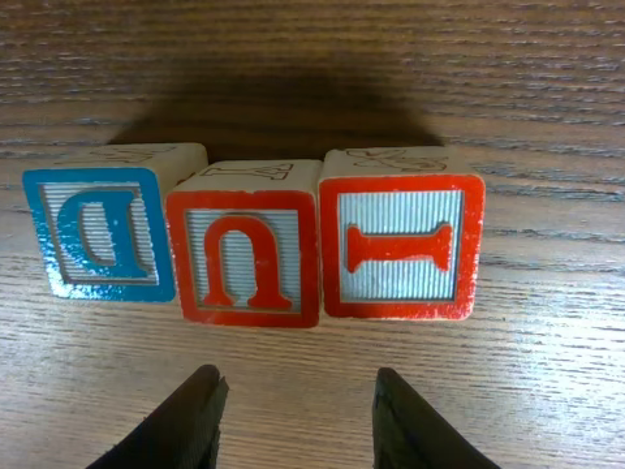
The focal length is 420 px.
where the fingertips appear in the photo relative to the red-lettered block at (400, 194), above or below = Below.
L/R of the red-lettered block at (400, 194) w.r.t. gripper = Right.
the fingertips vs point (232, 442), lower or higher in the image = Higher.
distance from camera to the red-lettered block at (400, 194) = 7.7 cm.
